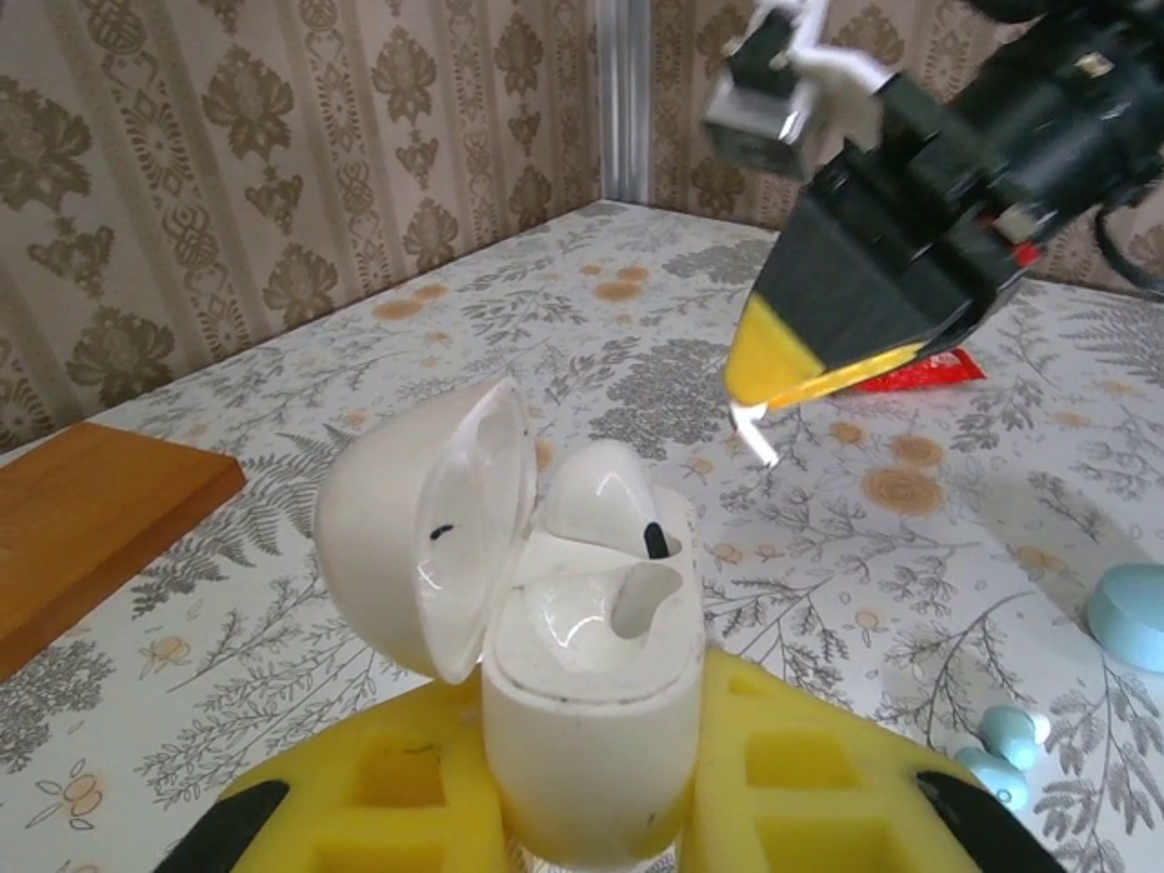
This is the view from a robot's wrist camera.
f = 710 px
Q: Which has the shorter real-world length, the charging case near (459, 573) or the lid near (426, 501)?
A: The lid
Q: When the red packet near (948, 368) is moved to the charging case near (459, 573), does it go right or left in the photo?
A: Left
Q: Down or up in the picture: which way must the charging case near (459, 573) go to end up at the red packet near (948, 368)?
A: Up
Q: Which way across the photo must the red packet near (948, 368) be dragged so that it reaches the lid near (426, 501)? Answer right or left.
A: Left
Q: Tell me whether the red packet near (948, 368) has to head closer to the camera or farther from the camera to reach the charging case near (459, 573).
A: Closer
Q: Thinking about the red packet near (948, 368), would the lid near (426, 501) need to go farther away from the camera or closer to the camera to end up in the same spot?
A: Farther
Q: In the image, should the lid near (426, 501) move up or down to reach the red packet near (948, 368)?
A: Up
